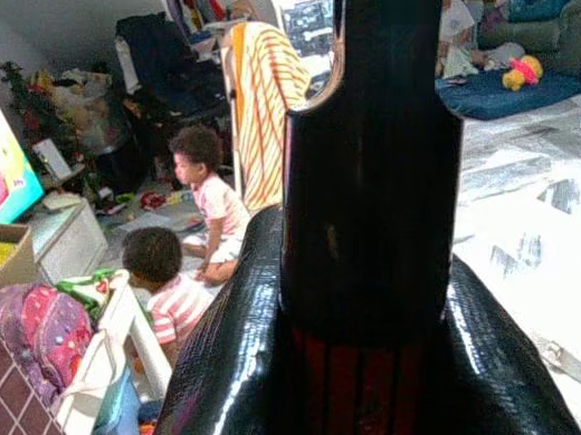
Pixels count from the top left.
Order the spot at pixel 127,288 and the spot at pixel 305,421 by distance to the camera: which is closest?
spot at pixel 305,421

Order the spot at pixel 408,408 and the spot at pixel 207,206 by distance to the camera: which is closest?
spot at pixel 408,408

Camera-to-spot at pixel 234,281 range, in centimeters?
6.9

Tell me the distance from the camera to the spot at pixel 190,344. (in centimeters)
6.1

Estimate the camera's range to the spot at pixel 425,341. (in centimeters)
5.9

